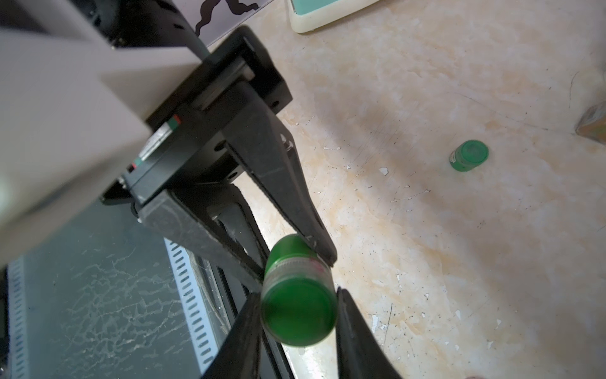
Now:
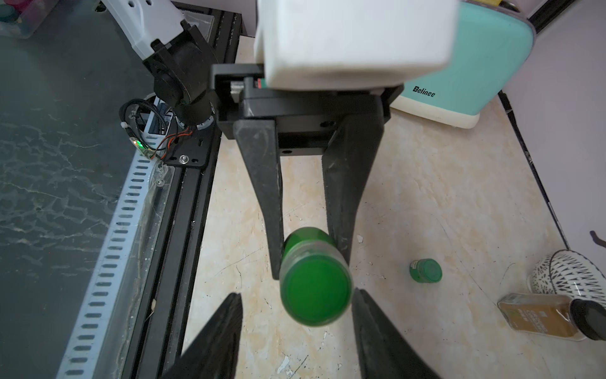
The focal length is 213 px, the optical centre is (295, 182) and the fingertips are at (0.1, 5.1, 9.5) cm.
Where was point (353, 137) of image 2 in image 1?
[241, 144]
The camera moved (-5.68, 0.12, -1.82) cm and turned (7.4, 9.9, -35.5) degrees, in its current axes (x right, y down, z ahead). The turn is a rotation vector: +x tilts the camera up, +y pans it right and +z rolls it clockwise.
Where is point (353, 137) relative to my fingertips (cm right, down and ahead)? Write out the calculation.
In image 1: (241, 144)
Lens distortion: small
Corrected for the turn = (241, 144) rotated by (-7.4, -9.9, 35.5) degrees = (229, 133)
Disparity in x = 229 - 353 = -124 px
Pixels from centre = 229 - 295 = -66 px
Depth = (focal length × move right - pixels from centre × move ahead) / disparity = (213 × (-5.68) - (-66) × (-1.82)) / (-124) = (-1209.84 - 120.12) / (-124) = -1329.96 / (-124) = 10.7 cm
Right of the camera ≈ 2.9 cm
Down from the camera ≈ -2.1 cm
From the fingertips = (right, down, depth) - fingertips = (2.9, -2.1, 10.7) - (0.1, 5.1, 9.5) = (2.8, -7.2, 1.2) cm
If I closed now, would that point be between the fingertips? no
